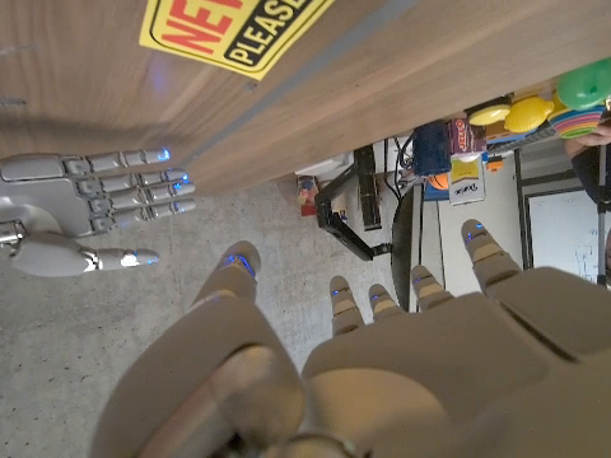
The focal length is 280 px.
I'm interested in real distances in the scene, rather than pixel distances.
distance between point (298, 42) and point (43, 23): 166 millimeters
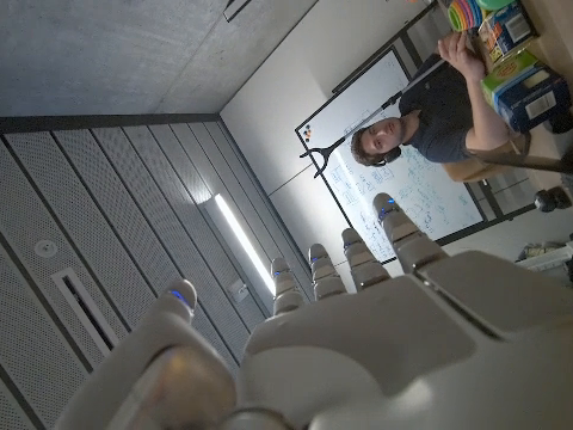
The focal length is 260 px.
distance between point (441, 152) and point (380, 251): 902 millimeters
